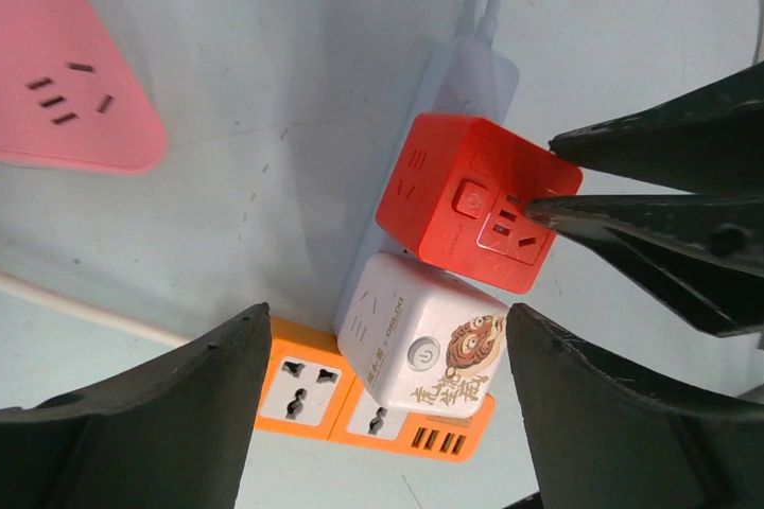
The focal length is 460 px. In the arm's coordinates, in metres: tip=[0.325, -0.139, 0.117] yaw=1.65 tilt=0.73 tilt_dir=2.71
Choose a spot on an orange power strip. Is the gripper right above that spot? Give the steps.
Orange power strip: at (315, 405)
Where the gripper would land: (308, 245)
Gap right in the image: about -0.007 m
Gap up in the image: about -0.079 m
Image right, in the arm's axes = (cos(yaw), sin(yaw)) = (cos(1.65), sin(1.65)) = (-0.079, 0.997)
Image up, in the arm's axes = (-sin(yaw), cos(yaw)) = (-0.997, -0.079)
Move = gap right * image right + gap up * image up = -0.007 * (-0.079, 0.997) + (-0.079) * (-0.997, -0.079) = (0.079, -0.001) m
Target = tip + move = (0.325, -0.139) + (0.079, -0.001) = (0.404, -0.140) m
Distance to move = sqrt(0.079^2 + (-0.001)^2) = 0.079 m
Lined up (within 0.02 m)? 0.079 >= 0.02, so no
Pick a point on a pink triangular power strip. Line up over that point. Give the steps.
Pink triangular power strip: at (44, 103)
Where the gripper would land: (308, 245)
Gap right in the image: about -0.100 m
Gap up in the image: about 0.069 m
Image right, in the arm's axes = (cos(yaw), sin(yaw)) = (cos(1.65), sin(1.65)) = (-0.079, 0.997)
Image up, in the arm's axes = (-sin(yaw), cos(yaw)) = (-0.997, -0.079)
Move = gap right * image right + gap up * image up = -0.100 * (-0.079, 0.997) + 0.069 * (-0.997, -0.079) = (-0.061, -0.105) m
Target = tip + move = (0.325, -0.139) + (-0.061, -0.105) = (0.264, -0.244) m
Distance to move = sqrt((-0.061)^2 + (-0.105)^2) = 0.121 m
Lined up before the move (within 0.02 m)? 0.121 >= 0.02, so no
